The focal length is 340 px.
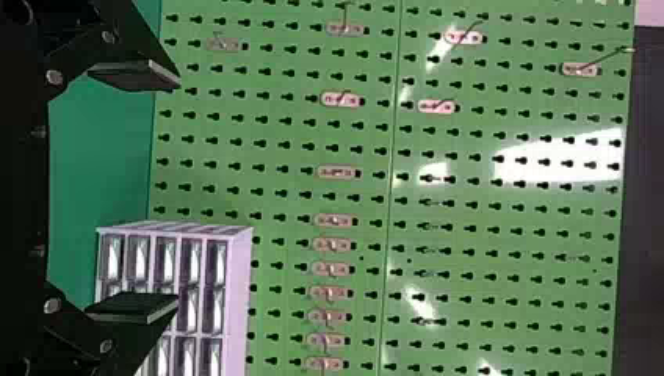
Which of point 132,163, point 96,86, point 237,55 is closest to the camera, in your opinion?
point 96,86

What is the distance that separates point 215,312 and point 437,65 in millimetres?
638

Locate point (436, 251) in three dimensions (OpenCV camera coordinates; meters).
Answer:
(0.220, 0.128, 0.708)

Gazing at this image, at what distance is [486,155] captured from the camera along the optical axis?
70.9 centimetres

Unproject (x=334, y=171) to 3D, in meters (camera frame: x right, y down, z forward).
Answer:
(0.007, -0.039, 0.704)

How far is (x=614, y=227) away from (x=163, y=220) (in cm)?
94.8

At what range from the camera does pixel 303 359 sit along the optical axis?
2.313 ft

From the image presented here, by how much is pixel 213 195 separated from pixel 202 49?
11.98 inches

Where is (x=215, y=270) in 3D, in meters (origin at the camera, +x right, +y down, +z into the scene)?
(-0.188, 0.130, 0.549)

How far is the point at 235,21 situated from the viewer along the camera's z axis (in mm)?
701

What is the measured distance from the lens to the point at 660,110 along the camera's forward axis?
30.79 inches

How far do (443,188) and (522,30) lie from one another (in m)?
0.37

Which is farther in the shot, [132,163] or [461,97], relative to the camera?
[461,97]

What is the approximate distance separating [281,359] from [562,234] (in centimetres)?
66.0

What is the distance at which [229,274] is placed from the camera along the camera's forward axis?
1.802ft

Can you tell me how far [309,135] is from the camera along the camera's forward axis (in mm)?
704

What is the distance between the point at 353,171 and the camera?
2.311 feet

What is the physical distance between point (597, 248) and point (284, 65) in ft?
2.52

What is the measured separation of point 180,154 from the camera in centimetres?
69.9

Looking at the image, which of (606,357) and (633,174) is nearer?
(606,357)

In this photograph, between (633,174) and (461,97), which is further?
(633,174)

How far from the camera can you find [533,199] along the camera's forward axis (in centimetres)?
71.1

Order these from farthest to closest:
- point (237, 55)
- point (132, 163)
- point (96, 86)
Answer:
point (237, 55) → point (132, 163) → point (96, 86)
